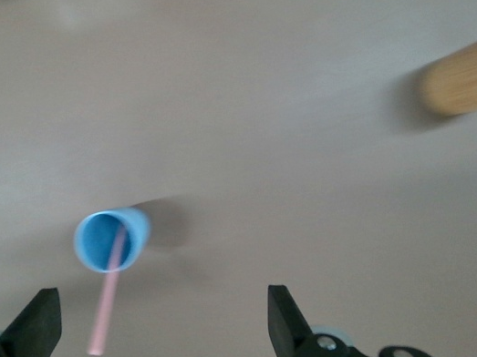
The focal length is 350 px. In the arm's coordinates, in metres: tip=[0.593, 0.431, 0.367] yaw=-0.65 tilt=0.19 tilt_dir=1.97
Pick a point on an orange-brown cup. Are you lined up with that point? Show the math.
Orange-brown cup: pixel (451, 87)
Where the gripper would land: (220, 199)
Error right in the picture ≈ 0.285 m
Error up in the picture ≈ 0.142 m
Picture right, in the arm's axes = (cos(yaw), sin(yaw)) = (cos(-0.65), sin(-0.65)) = (0.796, -0.605)
Picture up, in the arm's axes = (-sin(yaw), cos(yaw)) = (0.605, 0.796)
Move = error right · picture right + error up · picture up = 0.285 · (0.796, -0.605) + 0.142 · (0.605, 0.796) = (0.313, -0.059) m
Goal = tip + move = (0.593, 0.431) + (0.313, -0.059) = (0.906, 0.372) m
Distance to move = √(0.313² + (-0.059)²) = 0.319 m
Lined up (within 0.02 m)? 0.319 ≥ 0.02, so no
